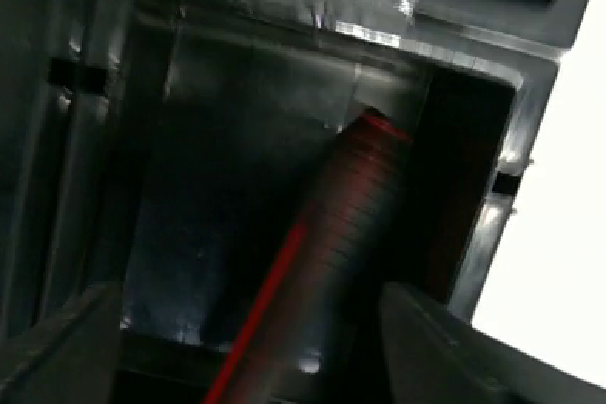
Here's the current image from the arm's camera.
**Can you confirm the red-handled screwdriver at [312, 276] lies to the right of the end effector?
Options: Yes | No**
Yes

